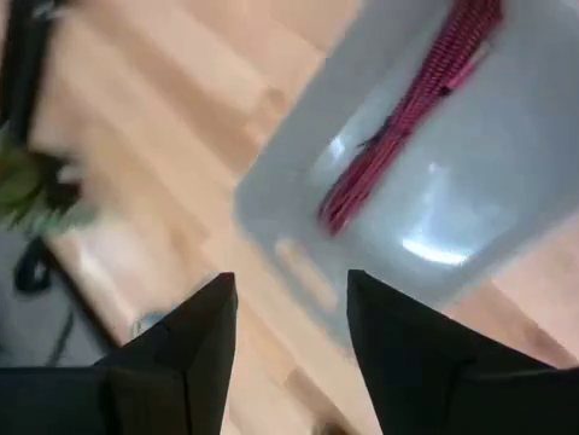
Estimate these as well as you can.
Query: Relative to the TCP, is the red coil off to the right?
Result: yes
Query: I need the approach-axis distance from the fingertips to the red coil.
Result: approximately 14.2 cm
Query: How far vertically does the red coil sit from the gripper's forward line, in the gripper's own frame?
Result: up 8.8 cm
